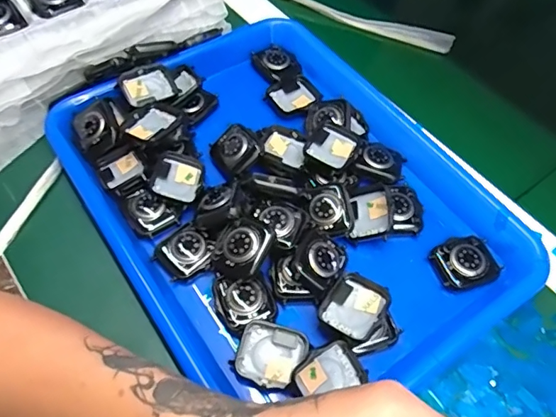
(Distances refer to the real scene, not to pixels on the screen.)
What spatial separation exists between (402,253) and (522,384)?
113 mm

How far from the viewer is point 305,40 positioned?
46.0 centimetres

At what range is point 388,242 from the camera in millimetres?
354

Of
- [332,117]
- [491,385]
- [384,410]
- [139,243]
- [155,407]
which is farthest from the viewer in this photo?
[332,117]

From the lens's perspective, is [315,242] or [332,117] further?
[332,117]

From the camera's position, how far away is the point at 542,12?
2.37 metres

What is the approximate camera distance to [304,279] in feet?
1.05

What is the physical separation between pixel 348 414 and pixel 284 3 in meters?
0.47

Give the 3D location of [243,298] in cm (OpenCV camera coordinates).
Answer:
(-2.3, 6.0, 32.0)

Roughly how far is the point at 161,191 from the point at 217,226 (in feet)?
0.18

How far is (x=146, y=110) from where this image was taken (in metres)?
0.39

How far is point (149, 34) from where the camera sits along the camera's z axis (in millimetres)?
426

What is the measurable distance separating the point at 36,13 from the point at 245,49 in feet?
0.58

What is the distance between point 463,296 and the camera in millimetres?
334

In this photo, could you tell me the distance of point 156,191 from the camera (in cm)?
35.7

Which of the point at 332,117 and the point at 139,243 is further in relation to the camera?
the point at 332,117

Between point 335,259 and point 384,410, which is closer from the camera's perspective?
point 384,410

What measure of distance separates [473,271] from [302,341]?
5.19 inches

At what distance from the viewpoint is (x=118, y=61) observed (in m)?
0.40

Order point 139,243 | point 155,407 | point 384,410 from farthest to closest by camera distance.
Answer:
point 139,243 → point 155,407 → point 384,410

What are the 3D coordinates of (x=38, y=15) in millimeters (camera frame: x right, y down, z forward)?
(-194, -157, 389)

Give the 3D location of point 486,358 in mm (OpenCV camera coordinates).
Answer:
(137, 99, 313)
